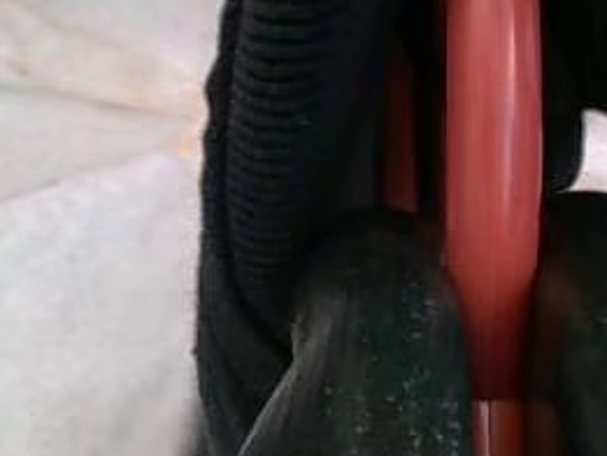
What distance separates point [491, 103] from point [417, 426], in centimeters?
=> About 3.3 cm.
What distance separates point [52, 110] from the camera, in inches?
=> About 40.5 in.
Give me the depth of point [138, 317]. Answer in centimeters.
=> About 90.8 cm.
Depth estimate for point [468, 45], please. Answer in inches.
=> About 3.3 in.
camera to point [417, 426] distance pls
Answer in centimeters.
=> About 6.2 cm.
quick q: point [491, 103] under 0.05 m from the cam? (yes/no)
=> No.
